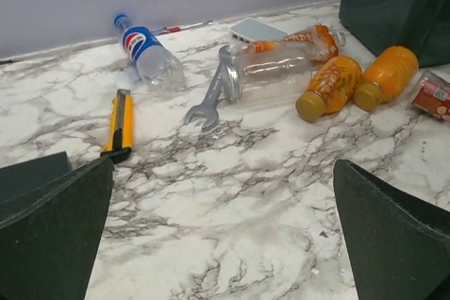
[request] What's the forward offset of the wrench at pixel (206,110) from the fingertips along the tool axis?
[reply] 11.2 in forward.
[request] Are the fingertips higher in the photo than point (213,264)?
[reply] Yes.
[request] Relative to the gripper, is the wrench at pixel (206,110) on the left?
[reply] Yes
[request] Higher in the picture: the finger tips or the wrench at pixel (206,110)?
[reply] The wrench at pixel (206,110).
